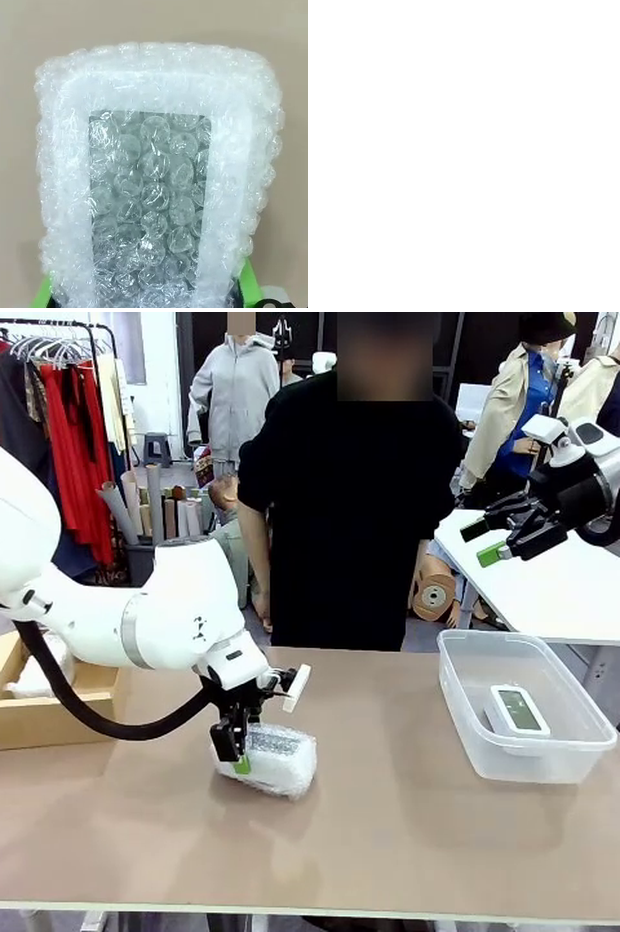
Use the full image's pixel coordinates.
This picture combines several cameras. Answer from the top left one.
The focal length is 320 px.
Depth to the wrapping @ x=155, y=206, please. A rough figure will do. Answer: About 11 centimeters.
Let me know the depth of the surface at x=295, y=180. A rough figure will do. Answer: About 17 centimeters.
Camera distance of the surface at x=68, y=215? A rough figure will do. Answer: About 11 centimeters.
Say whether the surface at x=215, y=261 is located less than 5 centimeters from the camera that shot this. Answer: No.
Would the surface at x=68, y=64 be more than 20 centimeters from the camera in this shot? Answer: No.
